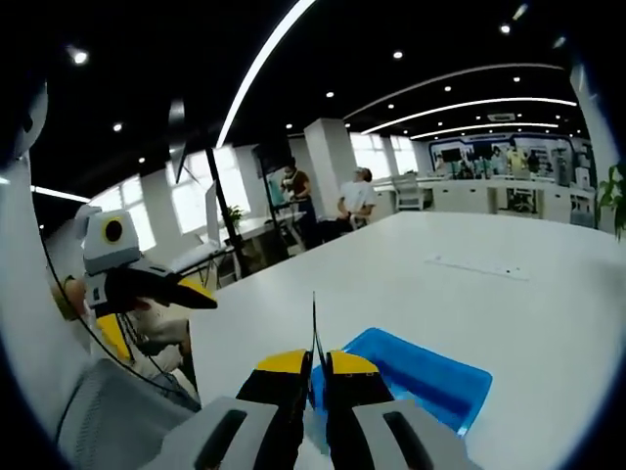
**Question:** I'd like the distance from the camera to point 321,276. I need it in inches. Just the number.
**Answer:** 22.2

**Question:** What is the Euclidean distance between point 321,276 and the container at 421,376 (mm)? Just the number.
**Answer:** 401

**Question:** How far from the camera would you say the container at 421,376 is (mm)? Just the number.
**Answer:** 184

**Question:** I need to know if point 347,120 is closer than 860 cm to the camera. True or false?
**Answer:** true

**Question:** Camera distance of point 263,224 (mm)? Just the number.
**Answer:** 2205

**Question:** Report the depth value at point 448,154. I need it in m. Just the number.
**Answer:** 4.066

